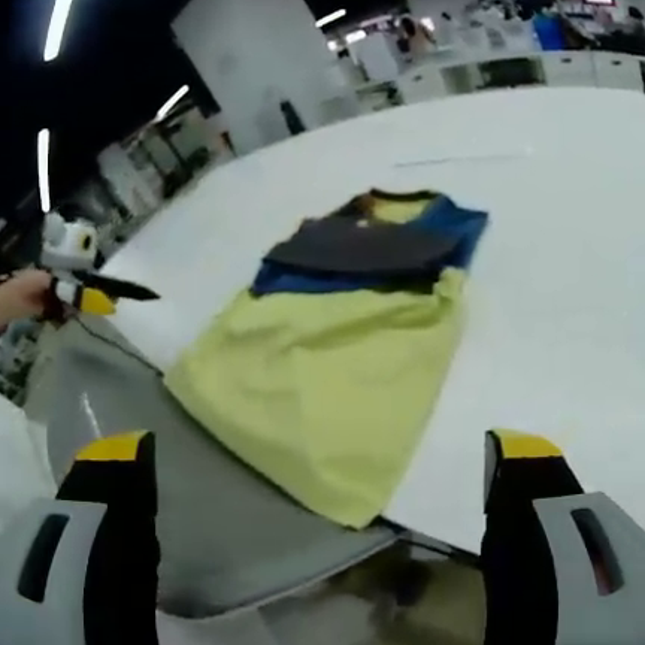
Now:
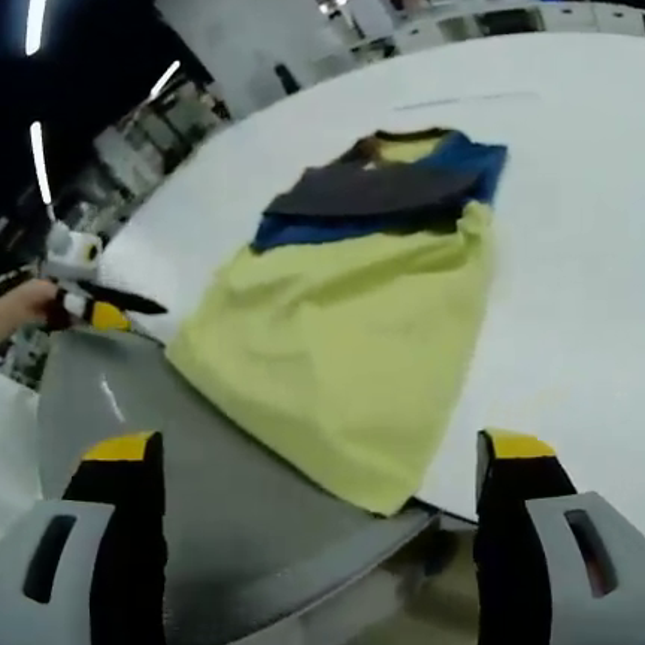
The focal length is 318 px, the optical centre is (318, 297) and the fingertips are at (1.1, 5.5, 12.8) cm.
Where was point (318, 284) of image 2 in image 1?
[309, 332]
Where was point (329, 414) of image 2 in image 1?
[314, 446]
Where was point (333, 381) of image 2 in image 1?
[319, 418]
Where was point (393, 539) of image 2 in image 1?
[362, 547]
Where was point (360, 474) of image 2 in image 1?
[337, 495]
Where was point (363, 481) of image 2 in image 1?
[339, 501]
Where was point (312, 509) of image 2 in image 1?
[294, 525]
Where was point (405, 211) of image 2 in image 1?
[390, 271]
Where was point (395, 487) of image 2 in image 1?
[365, 506]
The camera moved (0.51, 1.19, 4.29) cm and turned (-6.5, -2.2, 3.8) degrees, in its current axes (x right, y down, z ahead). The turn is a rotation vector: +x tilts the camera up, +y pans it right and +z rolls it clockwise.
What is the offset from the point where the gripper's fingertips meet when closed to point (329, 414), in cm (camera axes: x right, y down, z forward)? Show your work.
In image 1: (314, 446)
Lens distortion: too large to triangulate
Depth by eye ≈ 21.5 cm
Right of the camera ≈ 0.8 cm
Down from the camera ≈ 8.3 cm
From the fingertips = (right, down, depth) - fingertips = (0.8, 8.3, 21.5) - (1.1, 5.5, 12.8) = (-0.3, 2.8, 8.7) cm
If I closed now, would that point be between the fingertips? no
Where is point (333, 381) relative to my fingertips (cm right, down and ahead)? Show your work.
In image 1: (319, 418)
Lens distortion: small
Corrected for the turn = (319, 418) rotated by (6.5, 2.2, -3.8) degrees = (338, 378)
Parallax in x = 338 - 333 = 5 px, too small to triangulate
Depth by eye ≈ 23.2 cm
Right of the camera ≈ 1.1 cm
Down from the camera ≈ 6.3 cm
From the fingertips = (right, down, depth) - fingertips = (1.1, 6.3, 23.2) - (1.1, 5.5, 12.8) = (0.0, 0.8, 10.4) cm
If I closed now, would that point be between the fingertips? no
